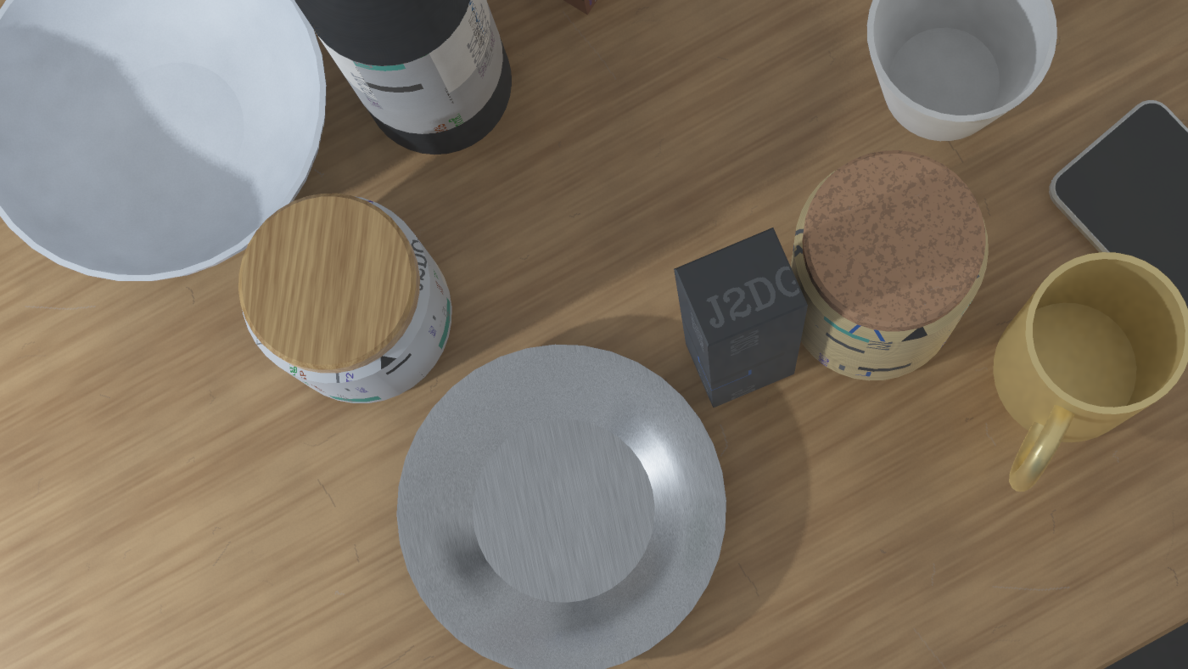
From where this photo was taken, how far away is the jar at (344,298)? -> About 35.0 inches.
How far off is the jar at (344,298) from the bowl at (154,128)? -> About 7.3 inches.
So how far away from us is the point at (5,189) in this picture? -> About 38.0 inches.
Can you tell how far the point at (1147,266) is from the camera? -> About 33.5 inches.
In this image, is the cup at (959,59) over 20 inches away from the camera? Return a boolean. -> True
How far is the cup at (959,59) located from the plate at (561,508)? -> About 11.8 inches.
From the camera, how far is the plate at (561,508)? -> About 37.7 inches.
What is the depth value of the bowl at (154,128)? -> About 39.6 inches.
